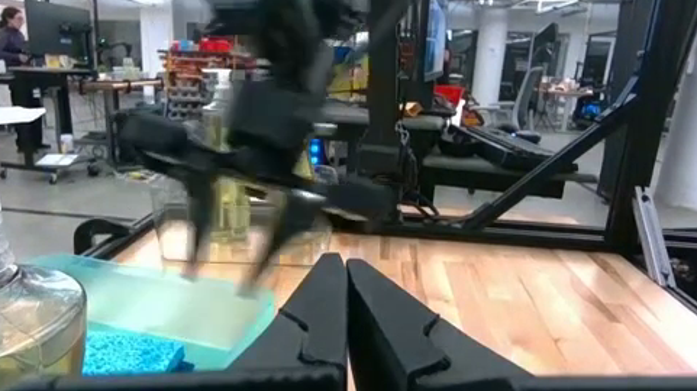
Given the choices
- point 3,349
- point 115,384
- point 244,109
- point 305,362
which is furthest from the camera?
point 244,109

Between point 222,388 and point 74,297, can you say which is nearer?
point 222,388

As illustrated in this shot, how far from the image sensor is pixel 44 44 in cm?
330.3

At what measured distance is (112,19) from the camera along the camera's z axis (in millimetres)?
4260

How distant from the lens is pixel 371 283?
0.298 feet

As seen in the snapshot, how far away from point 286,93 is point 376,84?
1.280 feet

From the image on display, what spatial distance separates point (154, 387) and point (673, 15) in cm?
77.5

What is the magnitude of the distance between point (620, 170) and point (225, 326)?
60.5cm

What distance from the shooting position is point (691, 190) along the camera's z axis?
3.708 m

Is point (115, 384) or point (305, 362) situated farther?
point (305, 362)

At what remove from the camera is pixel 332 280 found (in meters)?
0.090

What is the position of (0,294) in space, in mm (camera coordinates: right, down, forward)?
(-97, 28, 122)

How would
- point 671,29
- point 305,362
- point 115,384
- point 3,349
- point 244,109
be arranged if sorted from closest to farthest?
1. point 115,384
2. point 305,362
3. point 3,349
4. point 244,109
5. point 671,29

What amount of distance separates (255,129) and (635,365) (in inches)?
15.58

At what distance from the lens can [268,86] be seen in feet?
1.012

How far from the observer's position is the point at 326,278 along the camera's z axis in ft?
0.299

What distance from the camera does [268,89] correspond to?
1.011 ft

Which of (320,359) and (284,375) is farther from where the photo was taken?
(320,359)

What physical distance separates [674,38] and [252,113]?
0.607 m

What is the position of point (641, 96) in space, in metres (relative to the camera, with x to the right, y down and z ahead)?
(0.397, -0.136, 0.673)

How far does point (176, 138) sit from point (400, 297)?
0.866 feet

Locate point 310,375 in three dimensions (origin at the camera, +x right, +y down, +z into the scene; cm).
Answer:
(-0.3, 1.4, 3.7)

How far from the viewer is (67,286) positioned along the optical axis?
0.144 m
